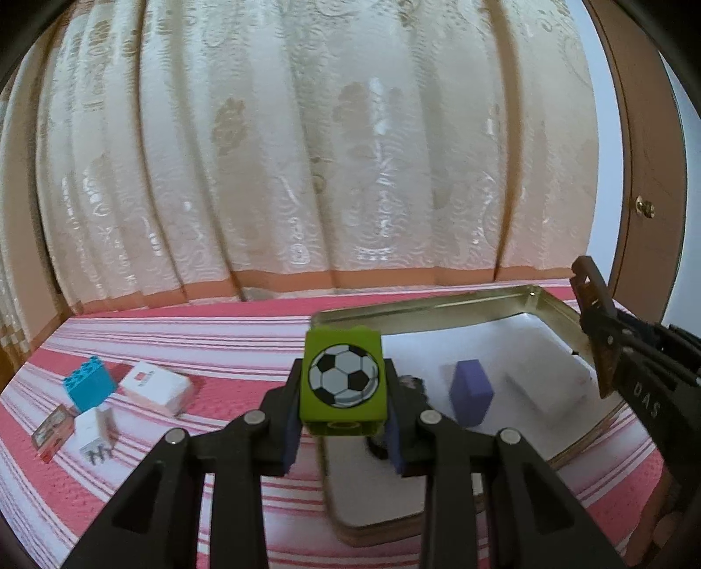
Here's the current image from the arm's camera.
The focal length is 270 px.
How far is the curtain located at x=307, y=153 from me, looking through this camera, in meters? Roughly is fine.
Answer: Around 0.30 meters.
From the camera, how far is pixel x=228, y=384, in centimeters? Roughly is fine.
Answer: Around 24 centimeters.
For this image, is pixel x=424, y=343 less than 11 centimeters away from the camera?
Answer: No.
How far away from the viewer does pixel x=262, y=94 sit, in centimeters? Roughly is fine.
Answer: Around 25 centimeters.
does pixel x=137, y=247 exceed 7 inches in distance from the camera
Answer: Yes.
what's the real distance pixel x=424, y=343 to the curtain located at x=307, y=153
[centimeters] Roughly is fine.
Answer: Around 27 centimeters.
